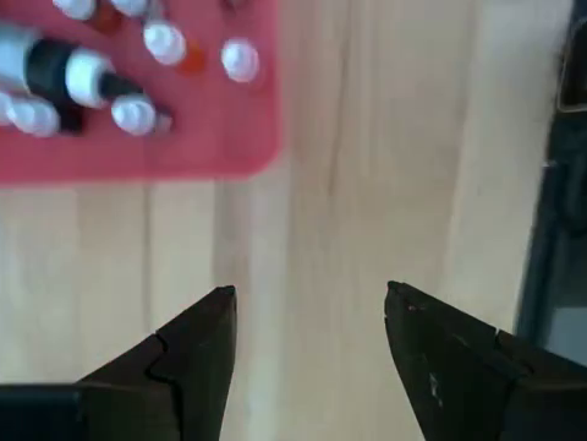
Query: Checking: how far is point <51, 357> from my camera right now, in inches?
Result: Depth: 11 inches.
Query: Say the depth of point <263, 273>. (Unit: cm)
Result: It's roughly 25 centimetres from the lens.
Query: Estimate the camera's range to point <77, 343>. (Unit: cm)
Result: 28 centimetres.
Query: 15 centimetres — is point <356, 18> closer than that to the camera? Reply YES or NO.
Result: NO
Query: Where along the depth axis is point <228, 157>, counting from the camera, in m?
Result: I'd say 0.24 metres.
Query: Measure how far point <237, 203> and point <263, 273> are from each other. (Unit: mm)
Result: Around 47 millimetres, point to point.
